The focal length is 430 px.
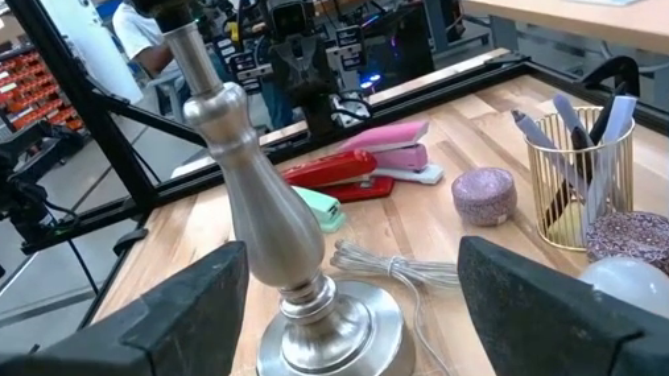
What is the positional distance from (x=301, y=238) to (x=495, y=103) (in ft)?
1.666

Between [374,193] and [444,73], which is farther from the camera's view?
[444,73]

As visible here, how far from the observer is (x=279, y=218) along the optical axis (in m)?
0.271

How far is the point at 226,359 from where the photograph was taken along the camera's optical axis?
85 millimetres

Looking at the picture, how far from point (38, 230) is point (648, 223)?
92.5 centimetres

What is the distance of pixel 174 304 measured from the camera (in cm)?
6.8

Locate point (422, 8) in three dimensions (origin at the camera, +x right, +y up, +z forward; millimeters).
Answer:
(514, 1051, 2499)

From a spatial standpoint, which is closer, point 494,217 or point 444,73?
point 494,217

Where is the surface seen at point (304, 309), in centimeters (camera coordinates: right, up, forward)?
(-2.2, -8.7, 30.5)

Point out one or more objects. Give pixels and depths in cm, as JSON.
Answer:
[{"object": "stand", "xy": [292, 280], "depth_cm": 28.7}]

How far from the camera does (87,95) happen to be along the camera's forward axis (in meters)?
0.676

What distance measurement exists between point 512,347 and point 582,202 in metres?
0.321

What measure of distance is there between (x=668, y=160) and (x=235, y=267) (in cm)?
49.9

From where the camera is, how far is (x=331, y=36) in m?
0.610

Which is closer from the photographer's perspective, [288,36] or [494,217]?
[494,217]

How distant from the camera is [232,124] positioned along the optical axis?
245 millimetres

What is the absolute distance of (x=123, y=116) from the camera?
2.343ft

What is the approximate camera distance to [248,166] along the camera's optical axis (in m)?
0.259
